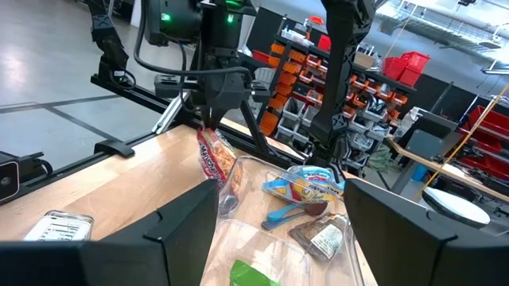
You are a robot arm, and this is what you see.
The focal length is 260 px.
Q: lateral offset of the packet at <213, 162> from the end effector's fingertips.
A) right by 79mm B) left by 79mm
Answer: B)
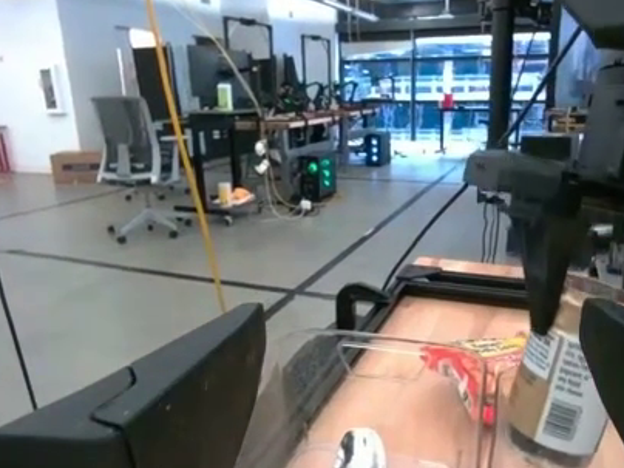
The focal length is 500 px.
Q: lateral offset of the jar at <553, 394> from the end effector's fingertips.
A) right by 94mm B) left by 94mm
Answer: A)
